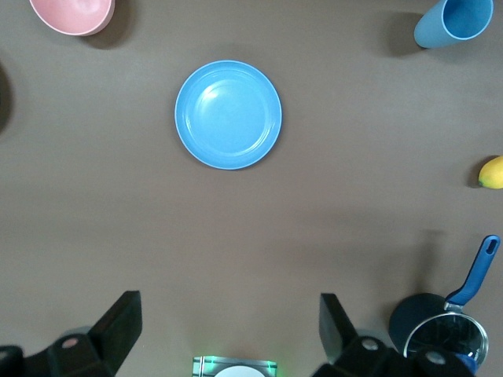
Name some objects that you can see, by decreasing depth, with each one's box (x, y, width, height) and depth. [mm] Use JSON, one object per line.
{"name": "saucepan with blue handle", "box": [389, 235, 112, 139], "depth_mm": 589}
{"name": "blue plate", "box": [175, 60, 107, 110], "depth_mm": 577}
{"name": "blue cup", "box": [414, 0, 80, 48], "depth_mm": 543}

